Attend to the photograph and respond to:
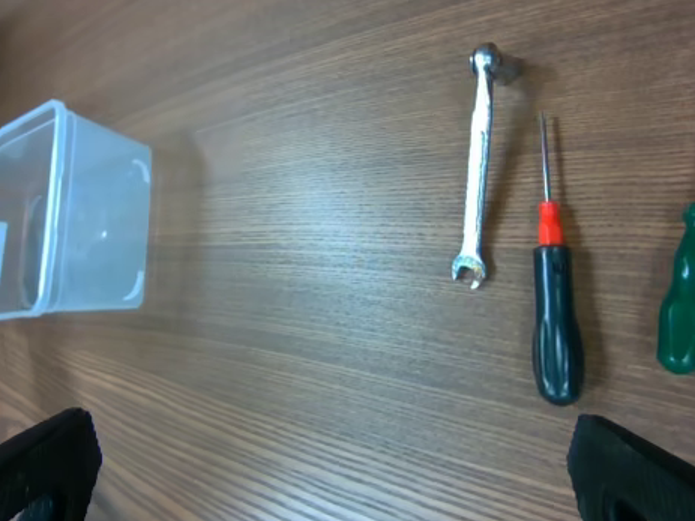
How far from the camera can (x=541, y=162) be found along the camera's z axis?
10.38 inches

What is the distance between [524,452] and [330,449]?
0.123 meters

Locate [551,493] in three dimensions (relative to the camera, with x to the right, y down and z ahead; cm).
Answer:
(10.0, 11.4, 24.0)

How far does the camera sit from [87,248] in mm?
423

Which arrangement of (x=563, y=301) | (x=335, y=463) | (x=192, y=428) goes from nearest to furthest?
(x=563, y=301) → (x=335, y=463) → (x=192, y=428)

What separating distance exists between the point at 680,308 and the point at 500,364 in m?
0.088

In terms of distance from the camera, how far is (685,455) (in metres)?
0.213

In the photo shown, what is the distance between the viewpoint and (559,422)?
24.3 centimetres

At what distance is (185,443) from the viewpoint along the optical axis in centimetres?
39.6

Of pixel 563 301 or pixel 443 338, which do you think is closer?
pixel 563 301

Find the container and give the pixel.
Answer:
(47, 213)

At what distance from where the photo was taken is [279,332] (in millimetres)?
353

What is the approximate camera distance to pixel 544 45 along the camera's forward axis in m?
0.270

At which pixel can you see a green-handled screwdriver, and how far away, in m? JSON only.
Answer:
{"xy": [691, 274], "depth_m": 0.208}

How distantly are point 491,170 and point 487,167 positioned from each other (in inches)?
0.63

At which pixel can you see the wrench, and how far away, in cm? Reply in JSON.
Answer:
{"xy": [479, 165], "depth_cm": 26.4}

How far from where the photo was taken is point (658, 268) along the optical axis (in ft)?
0.746

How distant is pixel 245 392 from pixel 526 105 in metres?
0.272

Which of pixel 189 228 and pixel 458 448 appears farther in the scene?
pixel 189 228

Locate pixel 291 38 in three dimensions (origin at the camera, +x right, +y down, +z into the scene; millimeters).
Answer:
(-44, -177, 384)
